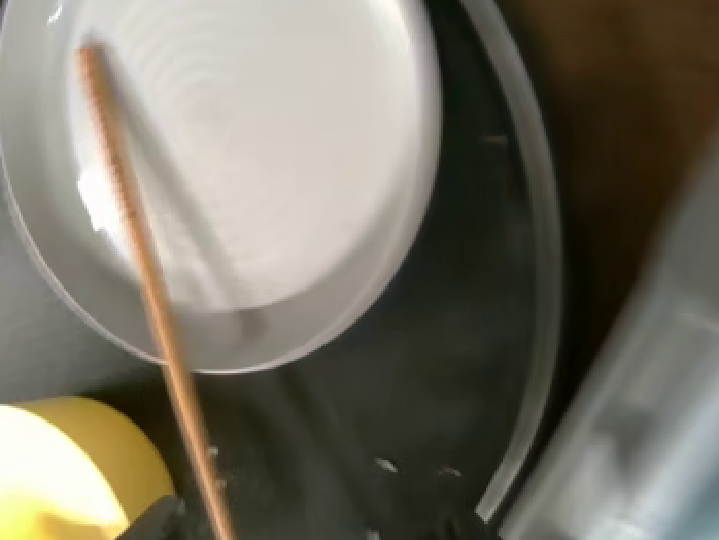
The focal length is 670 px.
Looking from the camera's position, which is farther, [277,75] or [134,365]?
[134,365]

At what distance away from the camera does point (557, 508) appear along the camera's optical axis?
181 mm

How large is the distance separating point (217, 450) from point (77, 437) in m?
0.060

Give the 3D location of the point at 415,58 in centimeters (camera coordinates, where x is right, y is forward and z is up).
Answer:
(1.7, 21.3, 6.6)

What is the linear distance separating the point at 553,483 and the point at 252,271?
0.443 feet

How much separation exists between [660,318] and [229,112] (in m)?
0.166

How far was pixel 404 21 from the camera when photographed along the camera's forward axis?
0.707 ft

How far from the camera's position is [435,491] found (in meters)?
0.256

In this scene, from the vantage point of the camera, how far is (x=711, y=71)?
0.676 feet

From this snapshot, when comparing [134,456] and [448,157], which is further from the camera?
[134,456]

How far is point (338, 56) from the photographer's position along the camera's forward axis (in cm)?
23.4

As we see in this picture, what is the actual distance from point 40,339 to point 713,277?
287 millimetres

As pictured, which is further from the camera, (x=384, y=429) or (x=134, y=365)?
(x=134, y=365)

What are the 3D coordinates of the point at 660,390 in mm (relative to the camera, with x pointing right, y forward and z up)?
(69, 159, -28)

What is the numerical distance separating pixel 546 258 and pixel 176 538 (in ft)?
0.496

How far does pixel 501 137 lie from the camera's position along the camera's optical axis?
0.224 m

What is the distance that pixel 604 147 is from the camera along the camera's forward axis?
218 millimetres

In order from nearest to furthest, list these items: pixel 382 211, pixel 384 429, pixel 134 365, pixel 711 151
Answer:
pixel 711 151
pixel 382 211
pixel 384 429
pixel 134 365

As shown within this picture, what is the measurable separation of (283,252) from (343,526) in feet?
0.380

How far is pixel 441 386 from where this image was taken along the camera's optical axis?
248mm

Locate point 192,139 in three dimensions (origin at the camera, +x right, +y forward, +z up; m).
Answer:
(-0.067, 0.262, 0.052)

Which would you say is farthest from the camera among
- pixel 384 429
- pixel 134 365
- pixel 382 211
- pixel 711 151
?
pixel 134 365

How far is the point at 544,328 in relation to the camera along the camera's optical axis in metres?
0.213
